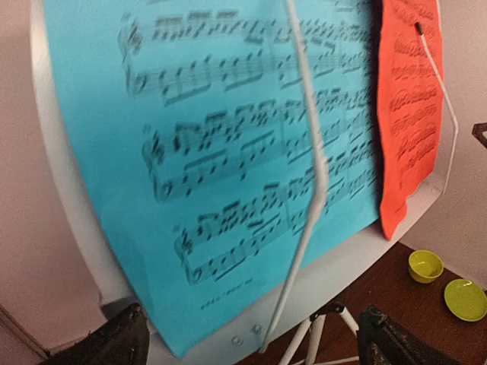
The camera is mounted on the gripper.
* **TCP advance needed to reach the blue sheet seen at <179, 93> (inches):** 1.1
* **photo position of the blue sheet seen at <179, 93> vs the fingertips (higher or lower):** higher
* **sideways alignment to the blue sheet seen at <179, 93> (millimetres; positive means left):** 26
